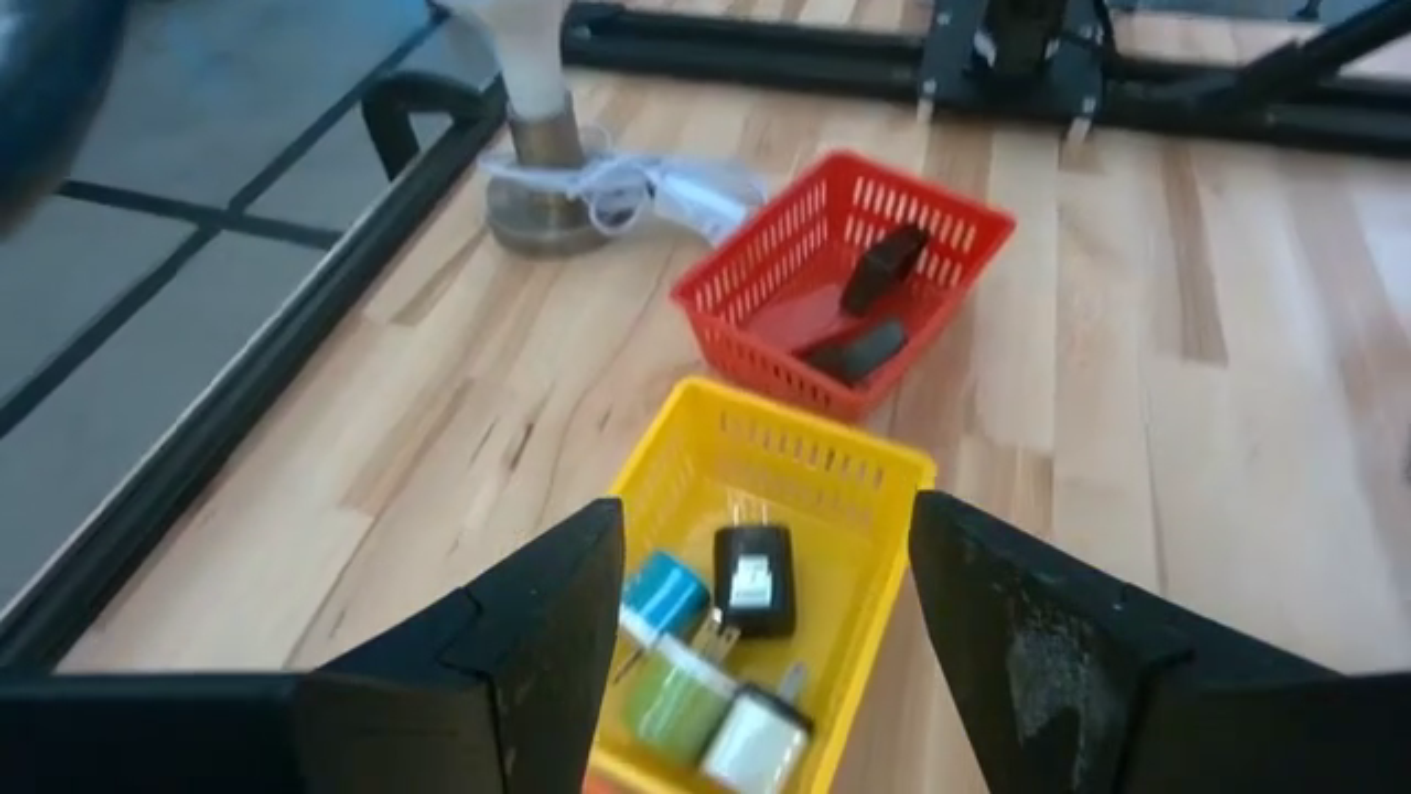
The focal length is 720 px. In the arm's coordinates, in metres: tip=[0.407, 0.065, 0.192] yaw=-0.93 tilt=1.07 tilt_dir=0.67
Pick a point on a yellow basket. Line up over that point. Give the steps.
Yellow basket: pixel (741, 459)
Spot straight below the gripper: below the picture
Offset right in the picture ≈ -0.007 m
Offset up in the picture ≈ 0.136 m
Picture right, in the arm's axes = (cos(yaw), sin(yaw)) = (cos(-0.93), sin(-0.93)) = (0.598, -0.802)
Picture up, in the arm's axes = (-sin(yaw), cos(yaw)) = (0.802, 0.598)
Move = offset right * picture right + offset up * picture up = -0.007 * (0.598, -0.802) + 0.136 * (0.802, 0.598) = (0.105, 0.087) m
Goal = tip + move = (0.407, 0.065) + (0.105, 0.087) = (0.512, 0.152) m
Length of the move = sqrt(0.105^2 + 0.087^2) = 0.136 m
Lined up already (within 0.02 m)? 0.136 >= 0.02, so no
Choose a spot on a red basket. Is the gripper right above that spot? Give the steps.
Red basket: pixel (757, 296)
Spot straight below the gripper: below the picture
Offset right in the picture ≈ 0.006 m
Offset up in the picture ≈ 0.252 m
Picture right, in the arm's axes = (cos(yaw), sin(yaw)) = (cos(-0.93), sin(-0.93)) = (0.598, -0.802)
Picture up, in the arm's axes = (-sin(yaw), cos(yaw)) = (0.802, 0.598)
Move = offset right * picture right + offset up * picture up = 0.006 * (0.598, -0.802) + 0.252 * (0.802, 0.598) = (0.206, 0.146) m
Goal = tip + move = (0.407, 0.065) + (0.206, 0.146) = (0.613, 0.211) m
Length of the move = sqrt(0.206^2 + 0.146^2) = 0.252 m
Lined up (within 0.02 m)? 0.252 >= 0.02, so no
